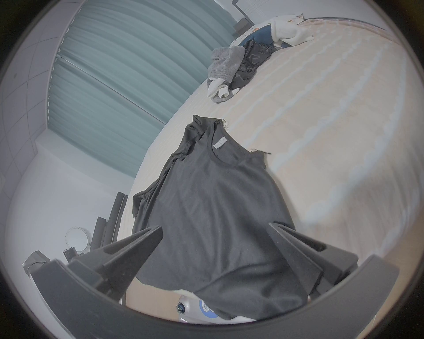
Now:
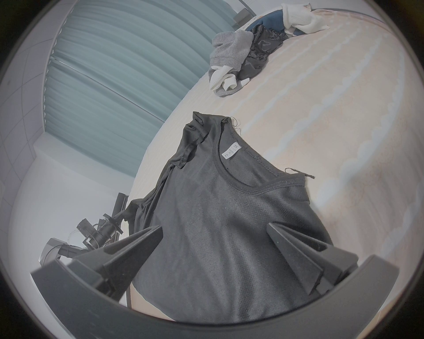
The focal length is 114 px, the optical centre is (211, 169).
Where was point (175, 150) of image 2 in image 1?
[177, 146]
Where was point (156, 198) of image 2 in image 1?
[159, 187]
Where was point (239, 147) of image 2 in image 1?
[226, 140]
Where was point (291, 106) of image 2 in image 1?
[264, 109]
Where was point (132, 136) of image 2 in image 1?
[134, 137]
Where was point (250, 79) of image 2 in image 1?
[240, 88]
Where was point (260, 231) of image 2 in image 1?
[234, 190]
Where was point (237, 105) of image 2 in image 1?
[228, 110]
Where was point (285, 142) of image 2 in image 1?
[255, 134]
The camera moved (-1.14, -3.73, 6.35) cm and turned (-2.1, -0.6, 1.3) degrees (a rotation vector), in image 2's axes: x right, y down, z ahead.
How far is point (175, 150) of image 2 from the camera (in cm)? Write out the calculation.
Match in image 1: (177, 146)
Lens distortion: small
With the camera's turn undone = (177, 146) rotated by (2.1, 0.6, -1.3) degrees = (177, 142)
Disparity in y = 142 - 150 = -8 px, too small to triangulate
Estimated depth ~ 38.9 cm
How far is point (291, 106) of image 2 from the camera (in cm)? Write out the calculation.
Match in image 1: (264, 109)
Lens distortion: too large to triangulate
Estimated depth ~ 12.9 cm
